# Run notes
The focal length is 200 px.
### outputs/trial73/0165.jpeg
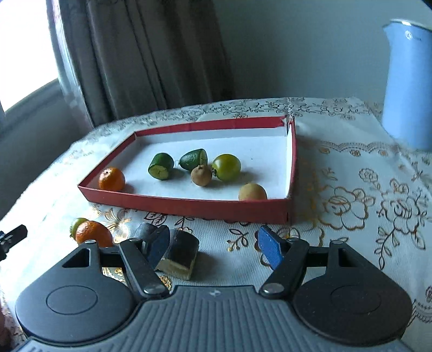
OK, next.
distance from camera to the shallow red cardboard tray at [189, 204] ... 0.204 m
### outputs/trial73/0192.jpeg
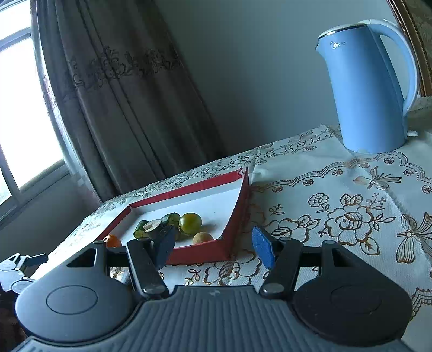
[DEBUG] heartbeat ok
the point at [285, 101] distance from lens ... 0.996 m
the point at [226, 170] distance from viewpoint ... 0.510 m
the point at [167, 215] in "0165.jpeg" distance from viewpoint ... 0.239 m
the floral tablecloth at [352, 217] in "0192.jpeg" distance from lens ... 0.192 m
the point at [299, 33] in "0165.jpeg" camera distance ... 0.764 m
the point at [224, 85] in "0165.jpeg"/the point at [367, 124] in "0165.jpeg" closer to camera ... The point at [367, 124] in "0165.jpeg"
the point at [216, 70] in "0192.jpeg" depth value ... 1.123 m
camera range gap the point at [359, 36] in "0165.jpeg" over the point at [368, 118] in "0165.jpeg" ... 0.259 m
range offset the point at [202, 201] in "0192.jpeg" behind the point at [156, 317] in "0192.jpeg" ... 0.360 m
